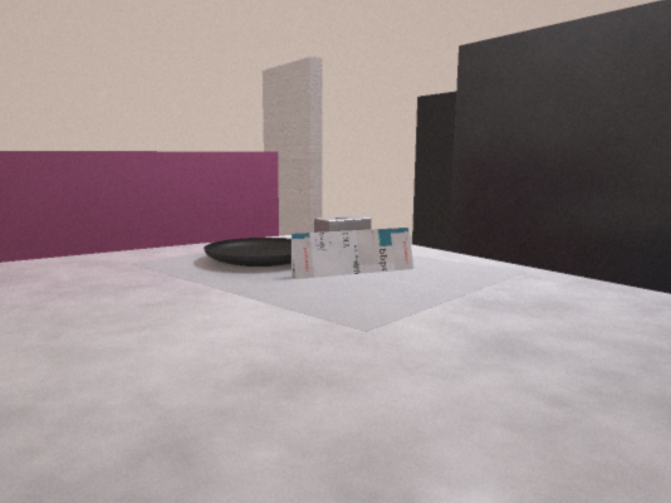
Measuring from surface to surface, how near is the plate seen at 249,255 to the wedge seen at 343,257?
31 mm
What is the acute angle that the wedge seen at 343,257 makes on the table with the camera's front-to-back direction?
67°
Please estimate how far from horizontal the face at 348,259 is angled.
73°
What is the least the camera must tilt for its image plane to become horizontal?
80°
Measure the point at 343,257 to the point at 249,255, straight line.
151 mm
